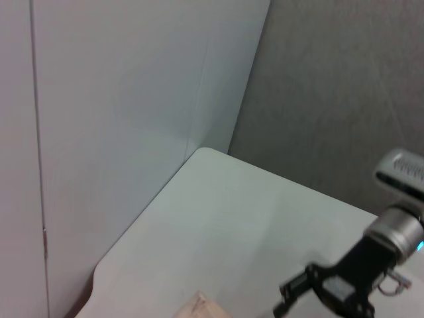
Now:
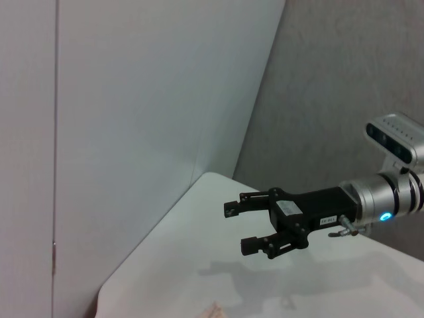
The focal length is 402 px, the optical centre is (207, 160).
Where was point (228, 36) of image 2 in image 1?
[219, 8]
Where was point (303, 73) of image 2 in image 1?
[298, 43]
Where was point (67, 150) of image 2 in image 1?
[51, 138]
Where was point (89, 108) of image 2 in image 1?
[71, 96]
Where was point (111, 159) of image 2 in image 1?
[99, 144]
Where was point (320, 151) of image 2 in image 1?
[317, 122]
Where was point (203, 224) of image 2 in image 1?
[197, 200]
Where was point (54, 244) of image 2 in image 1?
[44, 230]
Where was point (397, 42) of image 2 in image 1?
[395, 9]
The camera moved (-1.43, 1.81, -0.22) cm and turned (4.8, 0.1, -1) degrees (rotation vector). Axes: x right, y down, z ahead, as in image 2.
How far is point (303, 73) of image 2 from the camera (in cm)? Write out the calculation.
In image 1: (298, 43)
Lens distortion: small
Corrected for the turn = (298, 43) rotated by (-4.8, -0.1, 1) degrees = (297, 80)
Shift in y = 80 − 73 = 7 px, too small to triangulate
Estimated depth ≈ 100.4 cm
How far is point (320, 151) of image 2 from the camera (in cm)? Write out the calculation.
In image 1: (317, 122)
Lens distortion: small
Corrected for the turn = (317, 122) rotated by (-4.8, -0.1, 1) degrees = (316, 158)
Shift in y = 158 − 151 = 7 px, too small to triangulate
Estimated depth ≈ 108.9 cm
